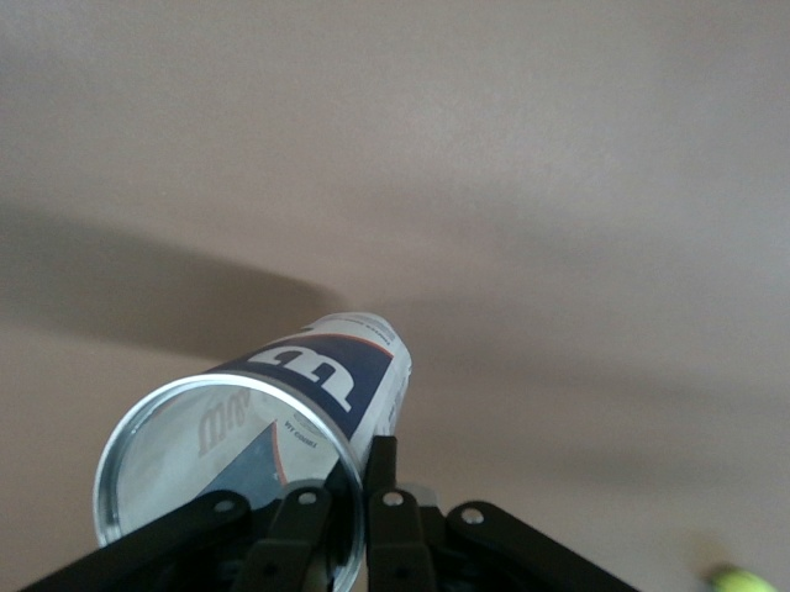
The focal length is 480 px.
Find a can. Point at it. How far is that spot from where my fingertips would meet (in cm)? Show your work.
Where the fingertips would meet: pixel (368, 482), depth ≈ 16.4 cm
Can: pixel (262, 424), depth ≈ 20.0 cm
Forward = object depth - fingertip depth = 20.0 - 16.4 = 3.6 cm
Right of the fingertips ≈ -4.7 cm
Down from the fingertips ≈ -1.0 cm
Straight-line distance = √(forward² + right² + down²) = √(3.6² + (-4.7)² + (-1.0)²) = 6.0 cm
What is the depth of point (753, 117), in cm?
40.6
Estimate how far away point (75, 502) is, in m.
0.368
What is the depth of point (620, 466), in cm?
51.9
